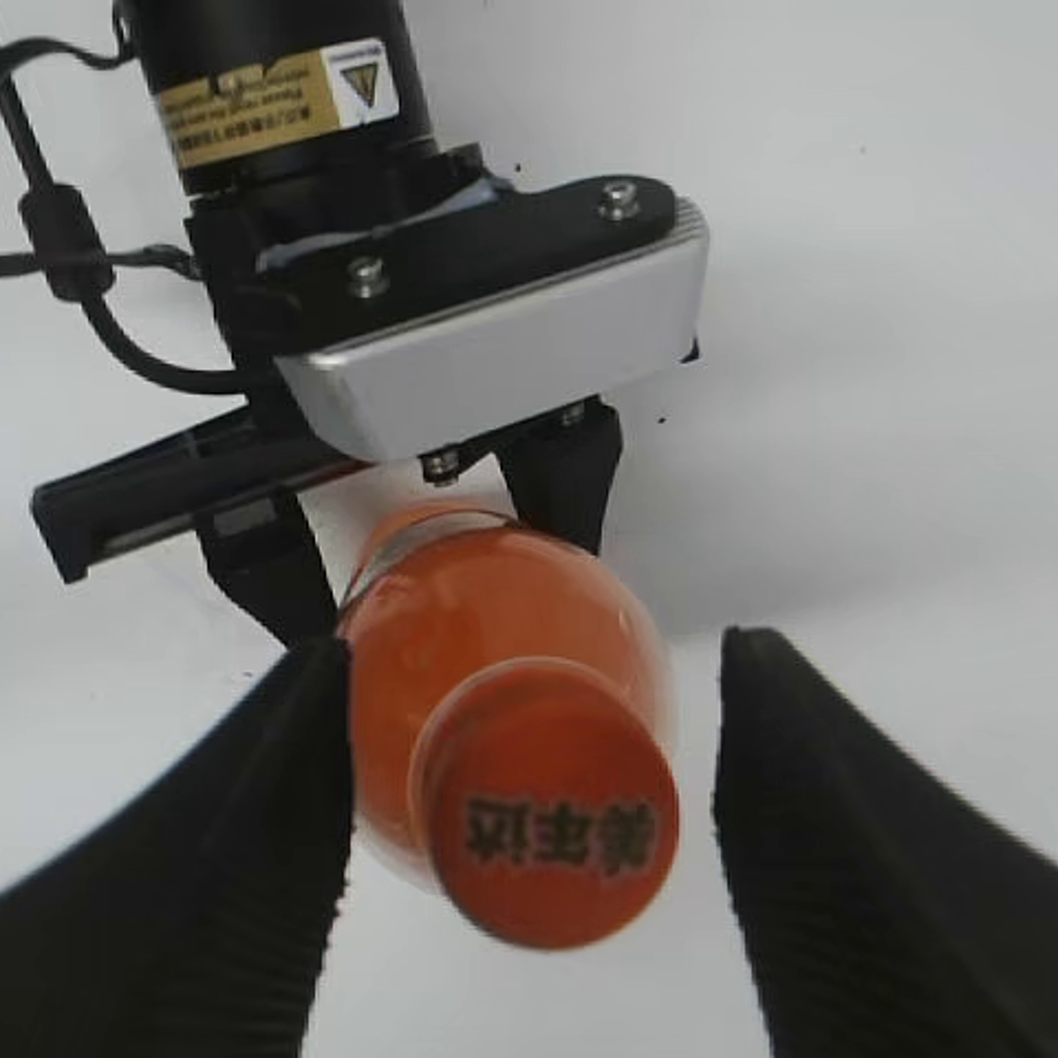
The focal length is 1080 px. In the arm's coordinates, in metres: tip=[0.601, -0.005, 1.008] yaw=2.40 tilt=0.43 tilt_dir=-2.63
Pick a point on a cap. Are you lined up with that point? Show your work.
Cap: at (545, 814)
Spot straight below the gripper: (543, 718)
Gap right in the picture ~ 0.000 m
Gap up in the picture ~ -0.010 m
Picture right, in the arm's axes = (cos(yaw), sin(yaw)) = (cos(2.40), sin(2.40)) = (-0.737, 0.675)
Picture up, in the arm's axes = (-sin(yaw), cos(yaw)) = (-0.675, -0.737)
Move = gap right * picture right + gap up * picture up = 0.000 * (-0.737, 0.675) + (-0.010) * (-0.675, -0.737) = (0.007, 0.007) m
Goal = tip + move = (0.601, -0.005) + (0.007, 0.007) = (0.608, 0.002) m
Distance to move = sqrt(0.007**2 + 0.007**2) = 0.010 m
Lined up (within 0.02 m)? 0.010 < 0.02, so yes
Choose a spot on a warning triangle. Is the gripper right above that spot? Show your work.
Warning triangle: at (362, 84)
Spot straight below the gripper: (543, 718)
Gap right in the picture ~ -0.019 m
Gap up in the picture ~ 0.104 m
Picture right, in the arm's axes = (cos(yaw), sin(yaw)) = (cos(2.40), sin(2.40)) = (-0.737, 0.675)
Picture up, in the arm's axes = (-sin(yaw), cos(yaw)) = (-0.675, -0.737)
Move = gap right * picture right + gap up * picture up = -0.019 * (-0.737, 0.675) + 0.104 * (-0.675, -0.737) = (-0.056, -0.089) m
Goal = tip + move = (0.601, -0.005) + (-0.056, -0.089) = (0.545, -0.094) m
Distance to move = sqrt((-0.056)**2 + (-0.089)**2) = 0.105 m
Lined up (within 0.02 m)? 0.105 >= 0.02, so no
